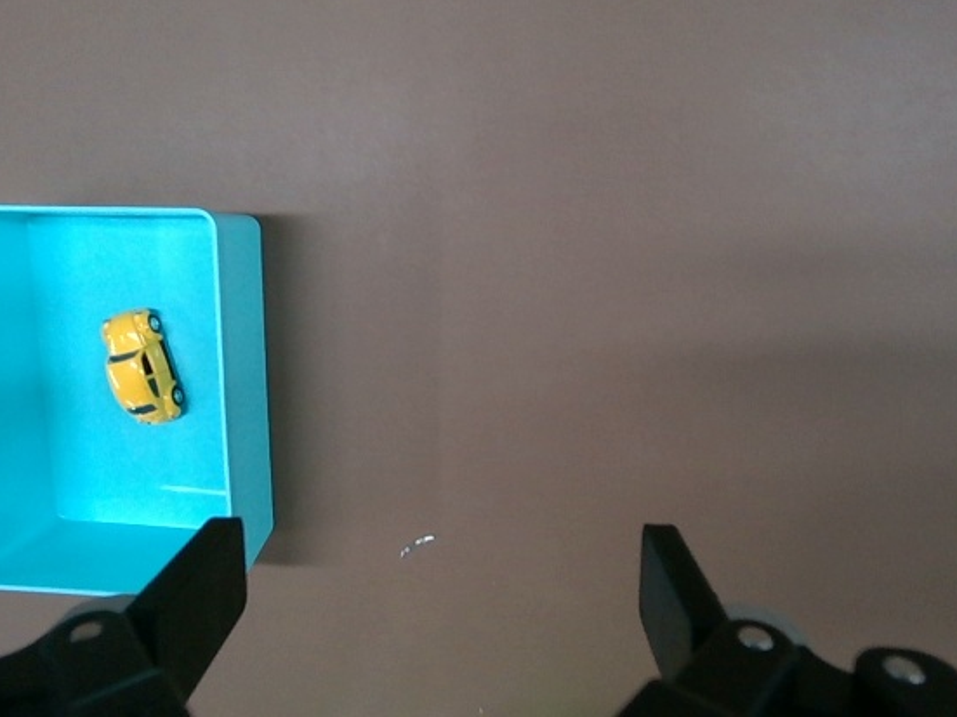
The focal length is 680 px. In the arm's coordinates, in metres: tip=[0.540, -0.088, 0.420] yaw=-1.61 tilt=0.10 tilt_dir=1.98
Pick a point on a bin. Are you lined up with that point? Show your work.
Bin: pixel (249, 389)
Spot straight below the gripper: (518, 315)
Offset right in the image ≈ -0.228 m
Offset up in the image ≈ -0.057 m
Image right, in the arm's axes = (cos(yaw), sin(yaw)) = (cos(-1.61), sin(-1.61)) = (-0.039, -0.999)
Image up, in the arm's axes = (-sin(yaw), cos(yaw)) = (0.999, -0.039)
Move = offset right × image right + offset up × image up = -0.228 × (-0.039, -0.999) + (-0.057) × (0.999, -0.039) = (-0.048, 0.230) m
Target = tip + move = (0.540, -0.088) + (-0.048, 0.230) = (0.492, 0.142) m
Distance to move = √((-0.048)² + 0.230²) = 0.235 m
Lined up (within 0.02 m)? 0.235 ≥ 0.02, so no
